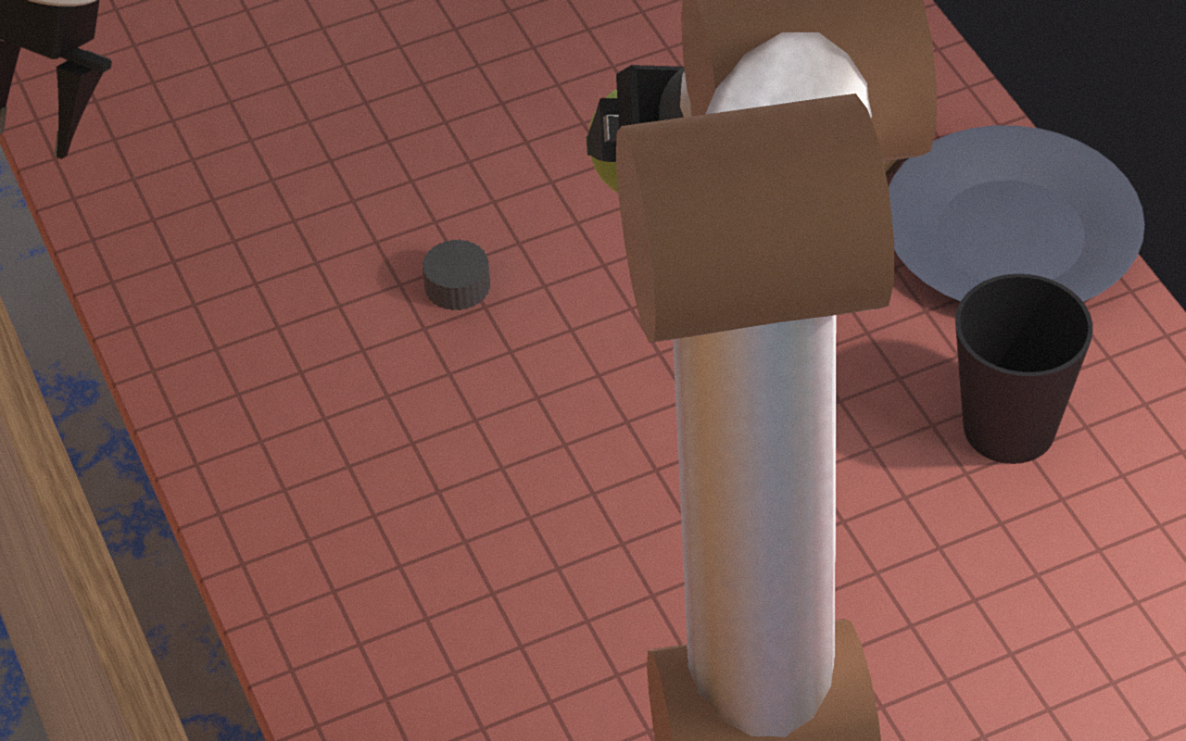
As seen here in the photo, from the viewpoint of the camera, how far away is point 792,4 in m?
1.312

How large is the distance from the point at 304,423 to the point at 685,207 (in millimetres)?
675

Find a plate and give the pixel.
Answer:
[1015,211]

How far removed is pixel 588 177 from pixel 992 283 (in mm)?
345

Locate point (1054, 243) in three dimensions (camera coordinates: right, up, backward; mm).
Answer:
(320, 88, -1884)

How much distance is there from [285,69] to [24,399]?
864 mm

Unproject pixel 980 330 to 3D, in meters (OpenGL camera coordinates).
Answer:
(0.250, 0.026, -1.752)

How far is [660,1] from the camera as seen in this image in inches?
81.24

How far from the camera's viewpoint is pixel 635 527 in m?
1.739

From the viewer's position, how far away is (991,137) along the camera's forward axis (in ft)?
6.345

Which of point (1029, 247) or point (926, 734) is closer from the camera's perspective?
point (926, 734)

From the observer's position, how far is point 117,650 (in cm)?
110.7

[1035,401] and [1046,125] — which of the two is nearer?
[1035,401]

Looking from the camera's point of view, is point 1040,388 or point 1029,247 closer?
point 1040,388

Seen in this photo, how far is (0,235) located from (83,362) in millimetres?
208

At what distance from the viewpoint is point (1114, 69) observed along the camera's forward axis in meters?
2.374

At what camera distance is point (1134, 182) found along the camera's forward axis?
2.411 m

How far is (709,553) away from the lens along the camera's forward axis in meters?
1.326
